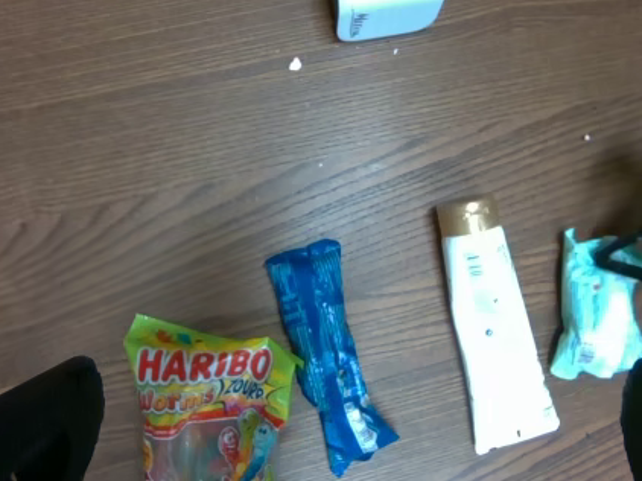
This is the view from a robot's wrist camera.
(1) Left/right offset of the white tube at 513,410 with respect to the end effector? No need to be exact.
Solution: I'd say 5 in to the right.
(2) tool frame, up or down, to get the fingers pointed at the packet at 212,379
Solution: It's down.
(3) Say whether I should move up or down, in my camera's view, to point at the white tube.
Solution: The answer is down.
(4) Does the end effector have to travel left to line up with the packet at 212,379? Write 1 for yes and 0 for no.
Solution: 1
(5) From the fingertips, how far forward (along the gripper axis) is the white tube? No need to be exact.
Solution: 9 in or so.
